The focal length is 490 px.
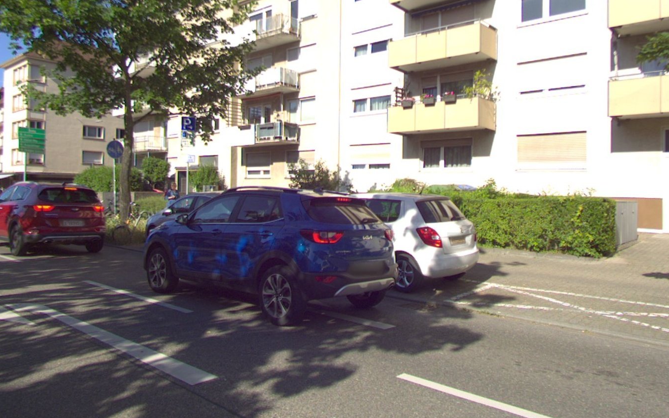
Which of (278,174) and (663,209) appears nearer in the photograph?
(663,209)

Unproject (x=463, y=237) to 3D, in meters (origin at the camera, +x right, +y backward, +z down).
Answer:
(2.02, -7.80, 0.44)

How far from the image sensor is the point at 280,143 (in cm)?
2654

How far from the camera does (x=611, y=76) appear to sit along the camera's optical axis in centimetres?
1522

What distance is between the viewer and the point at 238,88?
56.7 ft

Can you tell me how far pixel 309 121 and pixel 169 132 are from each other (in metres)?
13.0

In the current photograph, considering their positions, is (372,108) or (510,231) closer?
(510,231)

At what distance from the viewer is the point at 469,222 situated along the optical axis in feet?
26.4

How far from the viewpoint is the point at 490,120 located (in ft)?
61.8

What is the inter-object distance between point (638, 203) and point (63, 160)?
54073mm

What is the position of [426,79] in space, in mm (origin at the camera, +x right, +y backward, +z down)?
(4023, -21283, -5469)

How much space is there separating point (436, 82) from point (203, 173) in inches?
579

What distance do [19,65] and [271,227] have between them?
189 feet

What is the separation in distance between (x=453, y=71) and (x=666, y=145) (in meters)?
8.15

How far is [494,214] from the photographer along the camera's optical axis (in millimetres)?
11645

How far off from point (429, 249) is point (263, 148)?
21.9 meters

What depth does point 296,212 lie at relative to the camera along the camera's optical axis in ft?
18.3

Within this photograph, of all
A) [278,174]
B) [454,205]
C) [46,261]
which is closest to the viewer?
[454,205]

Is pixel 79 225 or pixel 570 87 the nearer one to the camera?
pixel 79 225

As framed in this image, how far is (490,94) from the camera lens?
19074mm

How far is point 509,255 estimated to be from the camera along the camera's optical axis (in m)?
11.3

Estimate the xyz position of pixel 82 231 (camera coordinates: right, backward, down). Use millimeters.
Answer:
(-5551, -10925, 481)

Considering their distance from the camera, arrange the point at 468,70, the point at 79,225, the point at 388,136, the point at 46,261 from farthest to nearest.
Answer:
the point at 388,136
the point at 468,70
the point at 79,225
the point at 46,261
